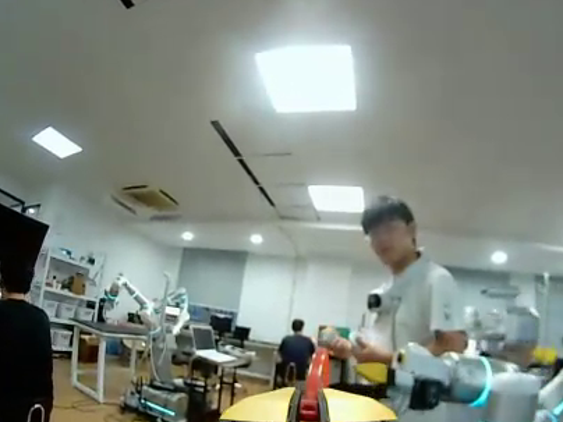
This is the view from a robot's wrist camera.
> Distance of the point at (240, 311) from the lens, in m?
5.388 m
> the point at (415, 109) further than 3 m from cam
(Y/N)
N
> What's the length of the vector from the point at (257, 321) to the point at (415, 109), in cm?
458.5 cm
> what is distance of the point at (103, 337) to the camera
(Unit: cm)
233.8 cm
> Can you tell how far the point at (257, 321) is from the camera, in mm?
5233 mm
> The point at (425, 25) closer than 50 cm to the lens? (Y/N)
N
